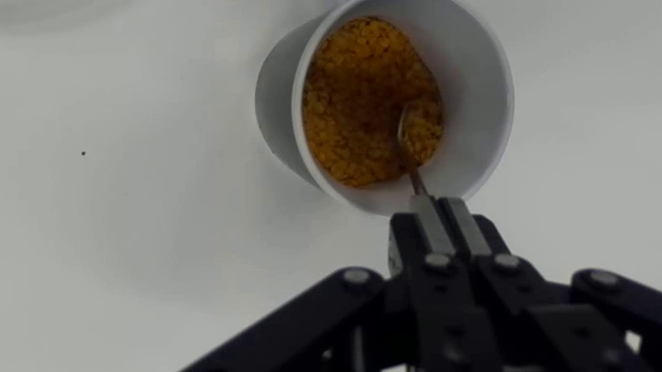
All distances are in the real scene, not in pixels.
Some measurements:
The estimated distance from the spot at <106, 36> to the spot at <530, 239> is 265mm.
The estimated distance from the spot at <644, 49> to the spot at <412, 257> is 297mm.
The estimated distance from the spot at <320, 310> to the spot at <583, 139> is 291mm.
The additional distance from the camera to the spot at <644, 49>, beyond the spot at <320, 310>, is 241mm.
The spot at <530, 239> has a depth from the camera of 351mm.
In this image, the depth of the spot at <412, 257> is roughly 132mm.
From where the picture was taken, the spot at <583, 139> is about 349mm away.
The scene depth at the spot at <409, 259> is 131mm.
